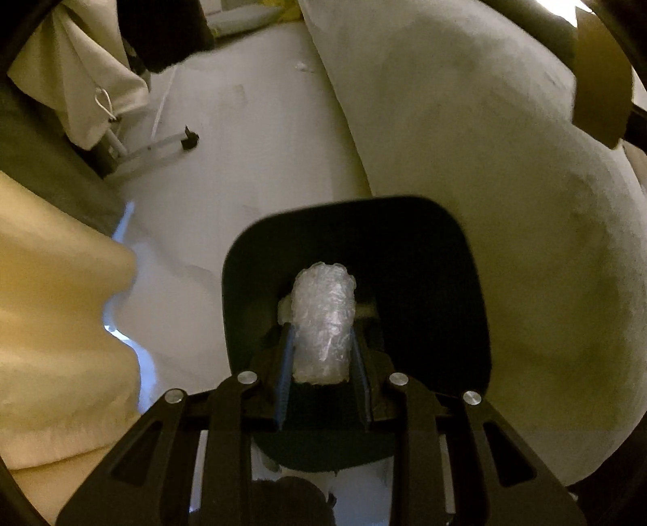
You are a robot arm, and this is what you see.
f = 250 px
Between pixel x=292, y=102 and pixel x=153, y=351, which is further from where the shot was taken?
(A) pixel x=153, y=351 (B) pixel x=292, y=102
B
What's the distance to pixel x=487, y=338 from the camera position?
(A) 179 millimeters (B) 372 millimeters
A
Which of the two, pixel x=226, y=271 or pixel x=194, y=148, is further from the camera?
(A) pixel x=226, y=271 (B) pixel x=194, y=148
B
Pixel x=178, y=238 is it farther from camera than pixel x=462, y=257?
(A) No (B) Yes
B
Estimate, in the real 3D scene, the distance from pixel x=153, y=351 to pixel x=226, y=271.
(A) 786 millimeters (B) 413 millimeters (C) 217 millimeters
B
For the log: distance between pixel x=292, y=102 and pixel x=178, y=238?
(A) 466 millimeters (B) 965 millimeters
A
